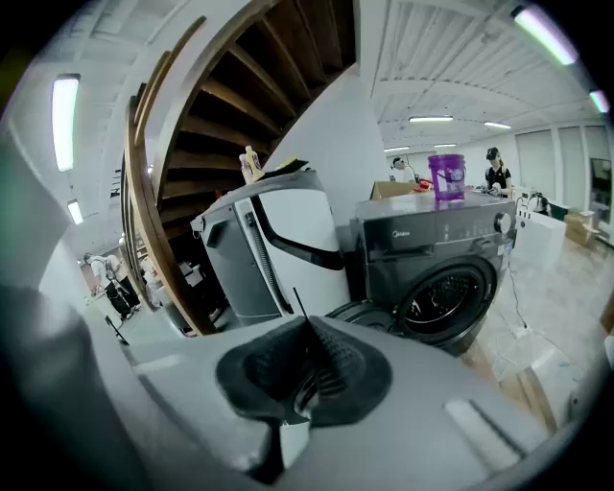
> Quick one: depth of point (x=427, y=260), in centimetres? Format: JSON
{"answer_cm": 35}
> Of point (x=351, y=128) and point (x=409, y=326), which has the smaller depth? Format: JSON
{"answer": "point (x=409, y=326)"}
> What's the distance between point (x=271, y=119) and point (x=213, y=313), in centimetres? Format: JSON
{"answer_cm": 223}
